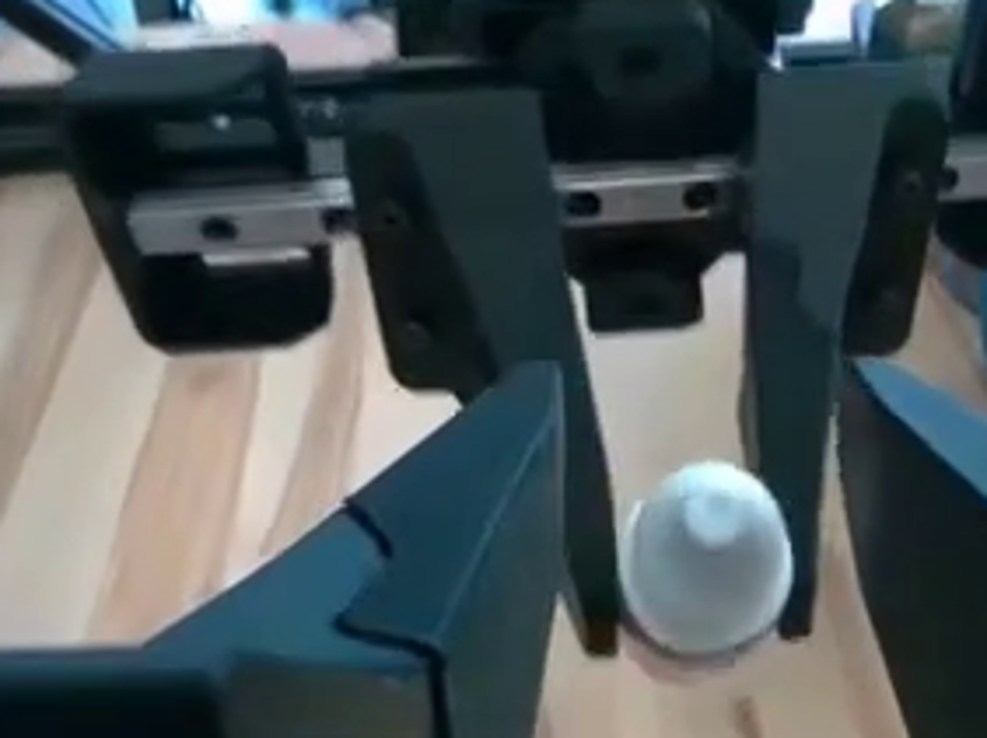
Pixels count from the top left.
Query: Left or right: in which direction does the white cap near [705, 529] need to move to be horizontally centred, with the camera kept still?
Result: Left.
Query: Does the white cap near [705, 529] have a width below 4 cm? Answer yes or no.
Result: Yes.
